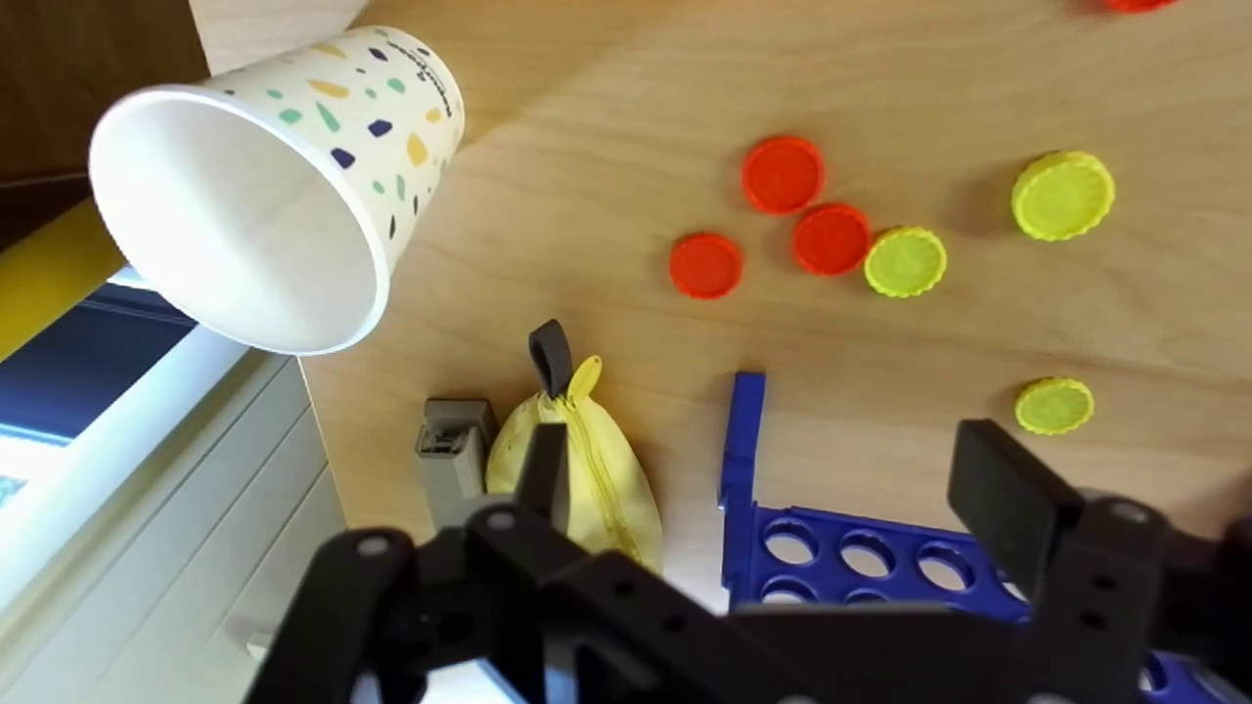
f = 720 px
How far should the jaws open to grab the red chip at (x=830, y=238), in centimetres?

3.2

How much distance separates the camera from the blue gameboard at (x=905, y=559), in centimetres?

33.2

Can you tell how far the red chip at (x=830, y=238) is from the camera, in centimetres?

29.8

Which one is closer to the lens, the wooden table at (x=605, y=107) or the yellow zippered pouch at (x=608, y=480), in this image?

wooden table

